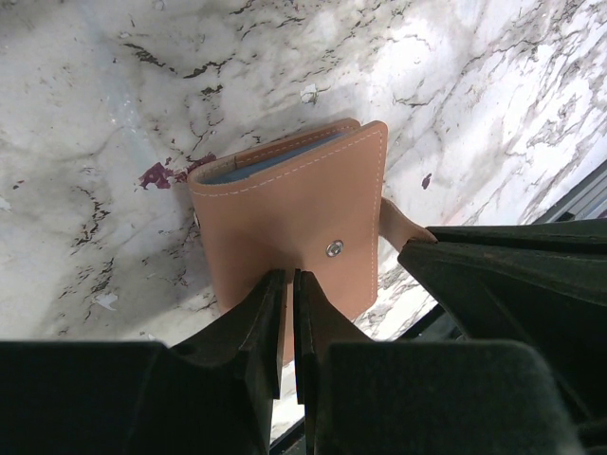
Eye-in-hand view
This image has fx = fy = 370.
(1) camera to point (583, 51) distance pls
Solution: Around 26.4 centimetres.
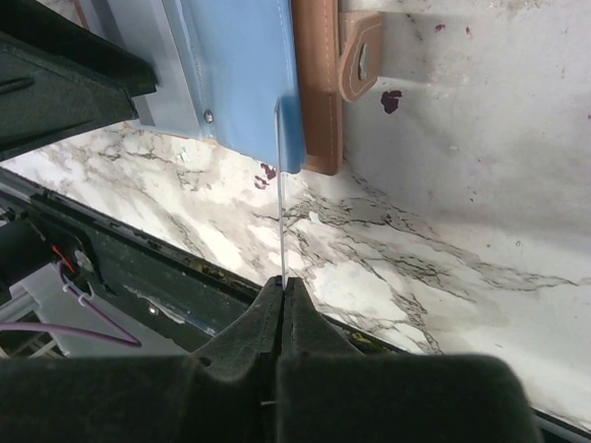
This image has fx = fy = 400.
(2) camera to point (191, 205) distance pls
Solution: Around 27.1 centimetres.
